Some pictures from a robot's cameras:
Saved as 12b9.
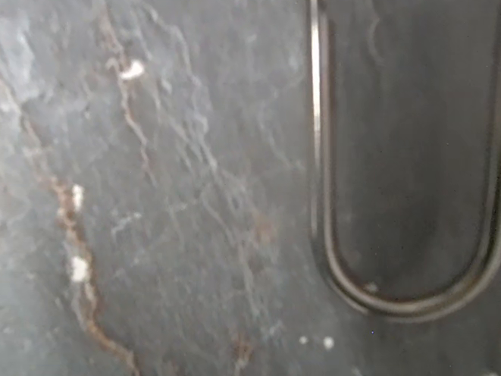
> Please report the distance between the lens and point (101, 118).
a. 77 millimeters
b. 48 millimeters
a.
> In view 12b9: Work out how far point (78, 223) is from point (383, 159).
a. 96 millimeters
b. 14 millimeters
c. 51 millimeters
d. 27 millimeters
c.
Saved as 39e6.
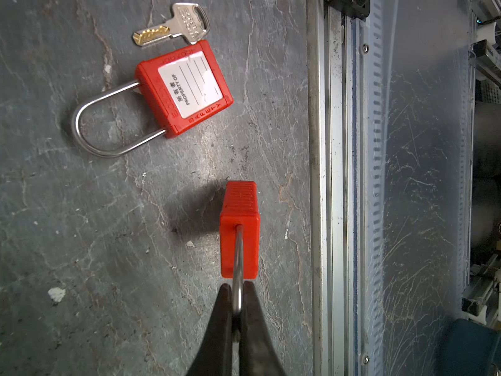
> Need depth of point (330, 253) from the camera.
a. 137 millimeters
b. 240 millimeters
b.
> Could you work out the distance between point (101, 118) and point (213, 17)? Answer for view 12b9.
22 millimeters.
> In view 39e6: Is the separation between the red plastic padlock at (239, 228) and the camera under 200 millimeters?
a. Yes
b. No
a.
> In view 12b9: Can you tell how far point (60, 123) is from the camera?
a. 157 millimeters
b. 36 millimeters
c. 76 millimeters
c.
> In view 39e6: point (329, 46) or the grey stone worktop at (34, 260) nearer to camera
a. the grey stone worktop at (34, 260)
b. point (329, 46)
a.
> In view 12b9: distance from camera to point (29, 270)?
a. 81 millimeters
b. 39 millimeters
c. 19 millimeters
a.
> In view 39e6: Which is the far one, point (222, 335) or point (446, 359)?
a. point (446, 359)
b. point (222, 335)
a.
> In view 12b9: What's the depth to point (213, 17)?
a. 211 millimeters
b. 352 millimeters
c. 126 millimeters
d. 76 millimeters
d.
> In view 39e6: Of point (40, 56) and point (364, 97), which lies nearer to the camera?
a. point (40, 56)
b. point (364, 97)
a.
